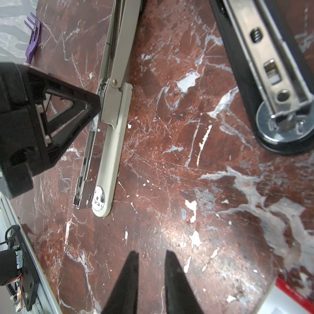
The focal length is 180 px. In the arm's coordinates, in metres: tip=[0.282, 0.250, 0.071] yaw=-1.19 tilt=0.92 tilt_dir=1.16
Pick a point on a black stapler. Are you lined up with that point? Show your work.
Black stapler: at (272, 67)
Spot straight below the gripper: (199, 234)
Gap right in the picture ≈ 0.059 m
Gap up in the picture ≈ 0.094 m
Picture right, in the arm's axes = (cos(yaw), sin(yaw)) = (cos(-1.19), sin(-1.19)) = (0.372, -0.928)
Picture up, in the arm's axes = (-sin(yaw), cos(yaw)) = (0.928, 0.372)
Move = gap right × picture right + gap up × picture up = 0.059 × (0.372, -0.928) + 0.094 × (0.928, 0.372) = (0.109, -0.020) m
New position = tip + move = (0.282, 0.250) + (0.109, -0.020) = (0.391, 0.230) m
Distance to move = √(0.109² + (-0.020)²) = 0.111 m
Lined up (within 0.02 m)? 0.111 ≥ 0.02, so no
